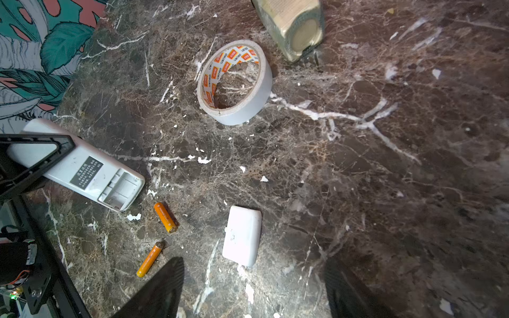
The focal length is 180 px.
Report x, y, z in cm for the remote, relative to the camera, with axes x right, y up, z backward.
(-21.1, -0.5, -22.1)
